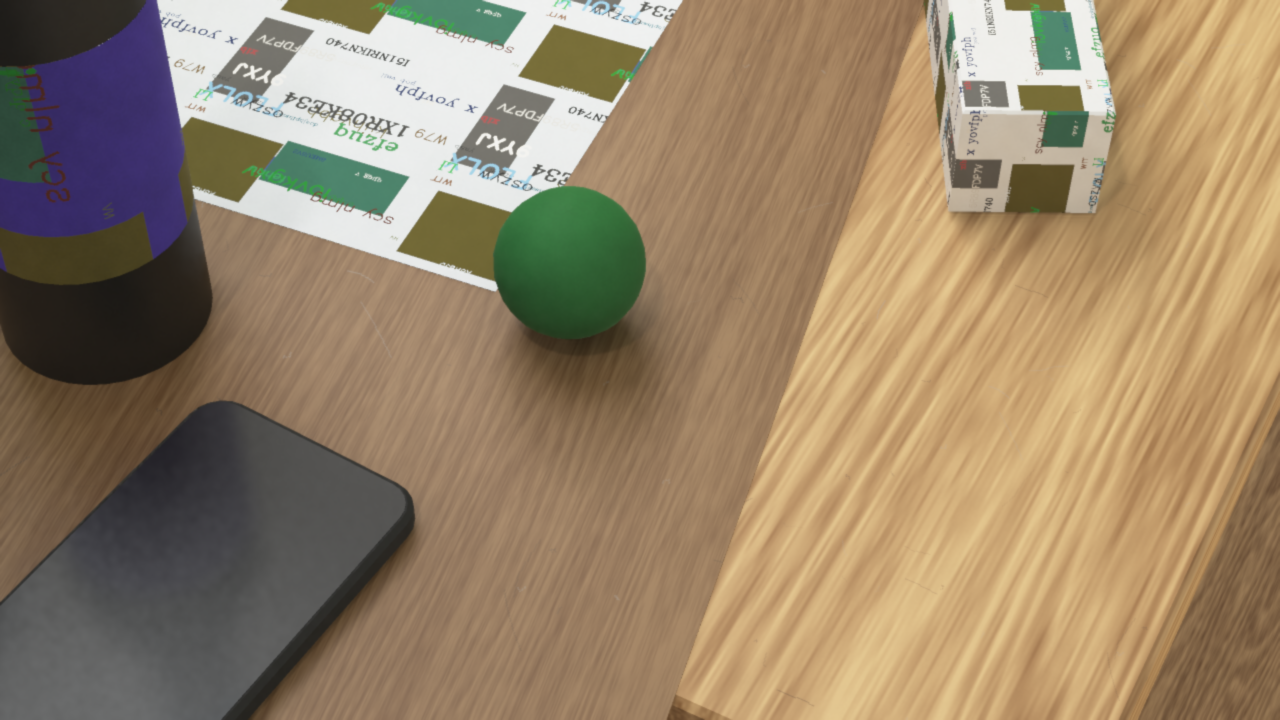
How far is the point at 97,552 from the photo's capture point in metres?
0.582

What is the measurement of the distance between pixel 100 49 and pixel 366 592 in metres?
0.152

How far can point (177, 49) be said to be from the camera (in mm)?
729

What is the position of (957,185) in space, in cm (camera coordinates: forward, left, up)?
(67.2, -9.4, 5.2)

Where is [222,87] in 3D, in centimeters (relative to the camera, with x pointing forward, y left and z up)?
(71.7, 13.2, 8.6)

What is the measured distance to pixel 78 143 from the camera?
569 mm

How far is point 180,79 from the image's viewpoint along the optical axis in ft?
2.360

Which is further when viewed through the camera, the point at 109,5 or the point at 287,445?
the point at 287,445

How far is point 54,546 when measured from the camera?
0.594 meters

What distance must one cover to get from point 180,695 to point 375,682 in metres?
0.048

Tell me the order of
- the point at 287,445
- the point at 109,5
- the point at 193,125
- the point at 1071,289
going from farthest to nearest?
the point at 193,125
the point at 1071,289
the point at 287,445
the point at 109,5

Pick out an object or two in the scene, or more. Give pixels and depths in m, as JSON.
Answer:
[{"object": "ball", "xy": [569, 262], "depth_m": 0.614}]

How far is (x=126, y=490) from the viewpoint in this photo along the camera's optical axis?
59.6 centimetres

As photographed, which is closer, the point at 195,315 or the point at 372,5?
the point at 195,315

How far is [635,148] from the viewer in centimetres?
69.9

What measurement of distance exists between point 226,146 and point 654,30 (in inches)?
5.65

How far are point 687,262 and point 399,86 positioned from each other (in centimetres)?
11.9

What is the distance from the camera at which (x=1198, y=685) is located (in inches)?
64.92
